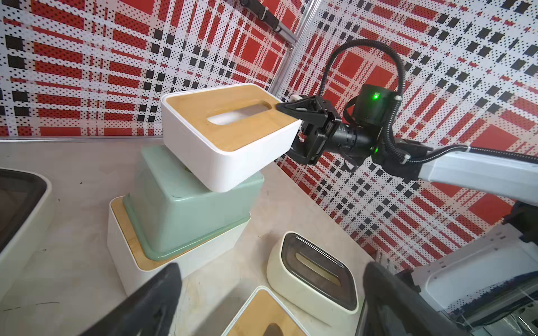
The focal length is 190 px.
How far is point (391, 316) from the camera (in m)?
0.08
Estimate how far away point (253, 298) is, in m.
0.31
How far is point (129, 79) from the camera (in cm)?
50.0
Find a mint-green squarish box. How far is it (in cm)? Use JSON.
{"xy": [178, 214], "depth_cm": 22.9}
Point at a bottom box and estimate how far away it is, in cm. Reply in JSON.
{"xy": [137, 268], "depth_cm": 23.9}
